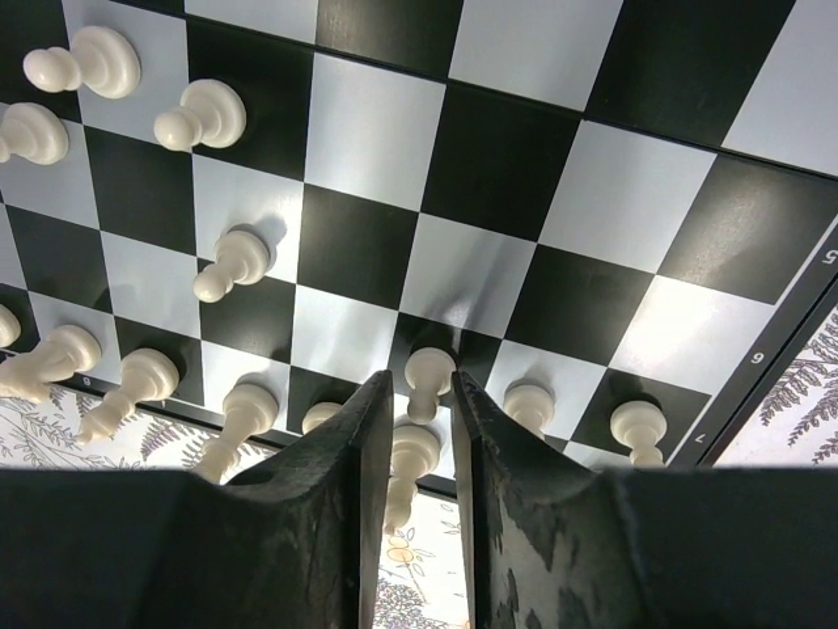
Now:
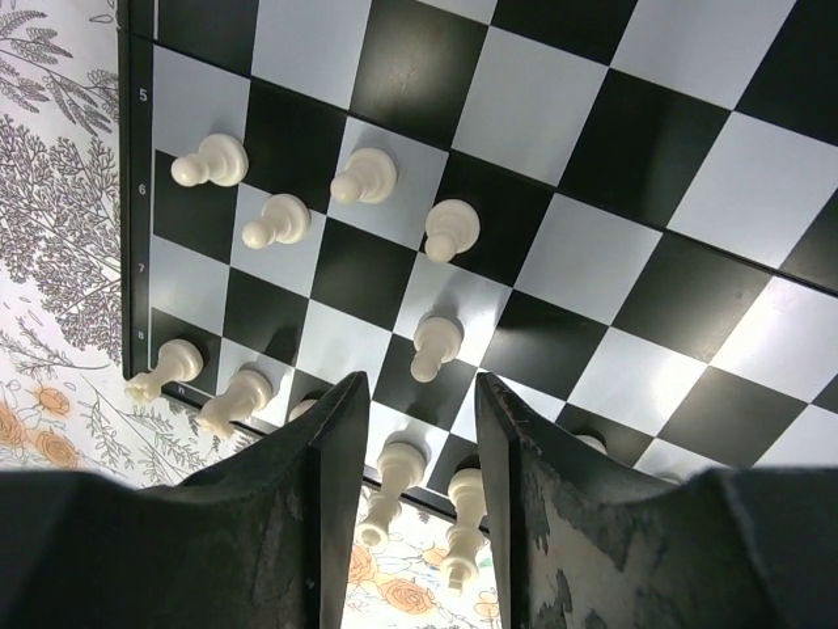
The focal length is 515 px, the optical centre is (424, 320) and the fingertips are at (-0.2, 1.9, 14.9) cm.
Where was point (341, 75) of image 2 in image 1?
out of view
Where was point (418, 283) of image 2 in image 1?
[204, 193]
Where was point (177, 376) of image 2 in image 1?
out of view
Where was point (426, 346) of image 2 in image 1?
[219, 263]
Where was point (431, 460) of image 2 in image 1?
[282, 400]
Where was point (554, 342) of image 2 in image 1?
[365, 241]
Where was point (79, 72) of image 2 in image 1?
out of view
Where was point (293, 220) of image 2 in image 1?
[38, 133]
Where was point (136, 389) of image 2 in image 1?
out of view
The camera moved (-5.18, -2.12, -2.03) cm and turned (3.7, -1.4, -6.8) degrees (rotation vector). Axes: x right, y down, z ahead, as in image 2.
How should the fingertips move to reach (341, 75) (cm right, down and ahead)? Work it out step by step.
Same point in image 1: out of view, so can't triangulate
Depth ~ 14.3 cm
Right of the camera = (x - centre x) * depth / focal length = (341 - 424) * 14.3 / 515 = -2.3 cm
Down from the camera = (y - centre y) * depth / focal length = (75 - 320) * 14.3 / 515 = -6.8 cm
From the fingertips = (right, down, depth) - fingertips = (-2.3, -6.8, 14.3) - (-0.2, 1.9, 14.9) = (-2.1, -8.7, -0.6) cm
Is that point where the fingertips would close? no
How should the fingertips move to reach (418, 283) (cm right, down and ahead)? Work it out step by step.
Same point in image 1: (204, 193)
Lens distortion: small
Corrected for the turn = (204, 193) rotated by (-3.7, 1.4, 6.8) degrees = (236, 205)
Disparity in x = 236 - 418 = -182 px
Pixels from centre = 236 - 424 = -188 px
Depth = (focal length * move right - pixels from centre * move ahead) / disparity = (515 * (-5.18) - (-188) * (-2.03)) / (-182) = (-2667.7 - 381.64) / (-182) = -3049.34 / (-182) = 16.8 cm
Right of the camera = (x - centre x) * depth / focal length = (418 - 424) * 16.8 / 515 = -0.2 cm
Down from the camera = (y - centre y) * depth / focal length = (283 - 320) * 16.8 / 515 = -1.2 cm
From the fingertips = (right, down, depth) - fingertips = (-0.2, -1.2, 16.8) - (-0.2, 1.9, 14.9) = (0.0, -3.1, 1.9) cm
Is that point where the fingertips would close? no
